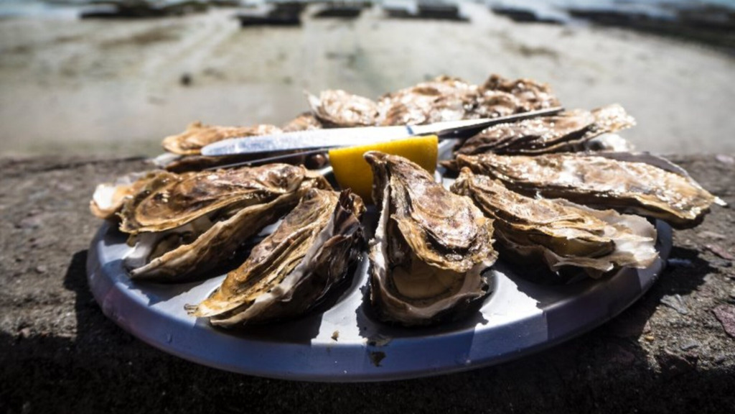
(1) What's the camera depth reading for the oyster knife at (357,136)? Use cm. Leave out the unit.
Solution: 34.0
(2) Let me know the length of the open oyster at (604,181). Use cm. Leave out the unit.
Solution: 13.5
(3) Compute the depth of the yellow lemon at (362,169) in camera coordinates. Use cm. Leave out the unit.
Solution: 31.7
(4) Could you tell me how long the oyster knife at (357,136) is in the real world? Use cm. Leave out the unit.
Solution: 20.4
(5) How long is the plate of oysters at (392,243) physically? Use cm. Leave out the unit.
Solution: 28.9
